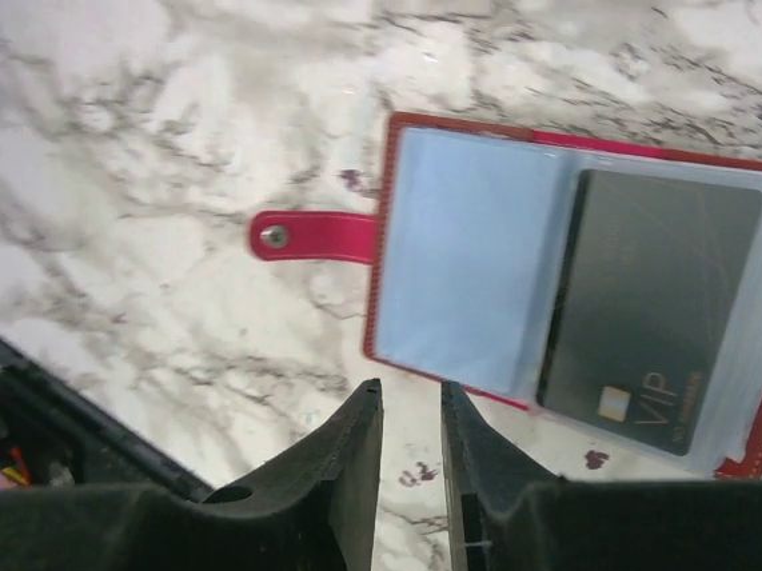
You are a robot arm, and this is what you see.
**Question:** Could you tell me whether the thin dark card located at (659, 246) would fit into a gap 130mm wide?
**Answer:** Yes.

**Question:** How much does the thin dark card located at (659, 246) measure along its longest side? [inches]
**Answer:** It comes to about 3.4in.

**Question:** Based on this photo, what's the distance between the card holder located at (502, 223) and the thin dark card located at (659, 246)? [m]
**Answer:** Estimated: 0.054m.

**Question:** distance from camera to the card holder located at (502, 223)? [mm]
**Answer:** 188mm from the camera.

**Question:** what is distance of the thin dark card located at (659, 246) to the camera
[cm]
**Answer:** Roughly 16.4cm from the viewpoint.

